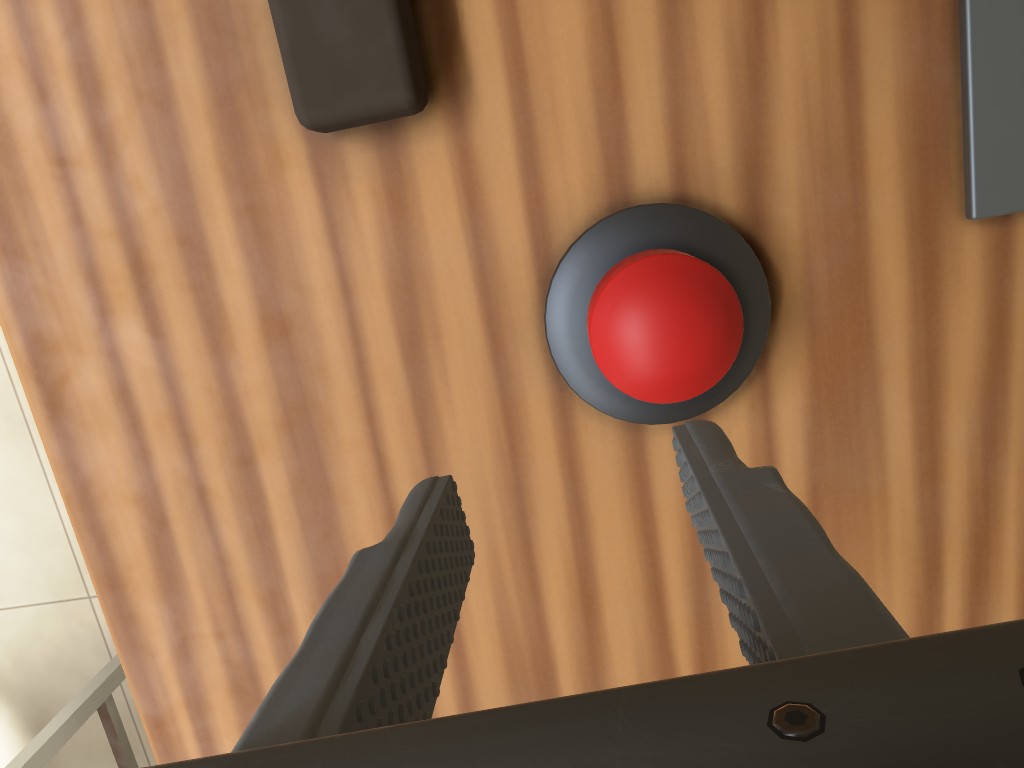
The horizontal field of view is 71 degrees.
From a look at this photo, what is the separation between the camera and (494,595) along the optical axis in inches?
16.01

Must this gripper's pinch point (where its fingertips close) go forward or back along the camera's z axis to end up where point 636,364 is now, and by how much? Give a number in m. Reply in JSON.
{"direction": "forward", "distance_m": 0.124}

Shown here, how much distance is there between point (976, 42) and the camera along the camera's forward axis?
0.313 m

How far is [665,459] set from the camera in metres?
0.379

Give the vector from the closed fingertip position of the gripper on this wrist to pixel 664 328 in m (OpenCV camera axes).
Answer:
(0.049, -0.051, 0.116)

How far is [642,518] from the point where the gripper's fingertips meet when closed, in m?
0.218

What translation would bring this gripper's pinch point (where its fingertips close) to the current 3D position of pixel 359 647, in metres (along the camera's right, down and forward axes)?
(-0.039, 0.014, -0.070)

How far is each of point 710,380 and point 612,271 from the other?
0.066 metres

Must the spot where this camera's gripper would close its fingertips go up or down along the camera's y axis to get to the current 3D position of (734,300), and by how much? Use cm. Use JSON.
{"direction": "up", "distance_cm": 6.4}

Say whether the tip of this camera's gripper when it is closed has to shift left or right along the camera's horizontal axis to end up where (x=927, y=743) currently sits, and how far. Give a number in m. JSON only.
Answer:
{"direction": "right", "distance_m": 0.017}

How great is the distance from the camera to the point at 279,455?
39.5 centimetres

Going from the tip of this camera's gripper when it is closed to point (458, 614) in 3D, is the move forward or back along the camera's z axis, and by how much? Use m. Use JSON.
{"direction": "back", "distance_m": 0.025}

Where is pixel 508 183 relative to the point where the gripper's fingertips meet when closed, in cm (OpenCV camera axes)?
(-1.7, -12.6, 16.7)

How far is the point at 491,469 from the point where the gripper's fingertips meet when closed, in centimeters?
20.7

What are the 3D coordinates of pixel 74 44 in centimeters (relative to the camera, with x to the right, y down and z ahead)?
(-21.4, -16.6, 34.8)

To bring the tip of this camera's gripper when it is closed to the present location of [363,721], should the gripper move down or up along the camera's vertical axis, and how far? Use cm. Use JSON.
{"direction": "down", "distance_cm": 2.0}

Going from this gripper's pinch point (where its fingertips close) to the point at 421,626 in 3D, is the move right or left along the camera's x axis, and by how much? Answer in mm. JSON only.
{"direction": "left", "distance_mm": 32}

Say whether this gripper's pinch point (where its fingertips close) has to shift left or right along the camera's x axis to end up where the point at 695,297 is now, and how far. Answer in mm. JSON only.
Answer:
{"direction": "right", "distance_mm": 62}

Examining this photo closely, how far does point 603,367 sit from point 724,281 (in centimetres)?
6.4

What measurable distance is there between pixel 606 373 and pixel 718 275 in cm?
6.4
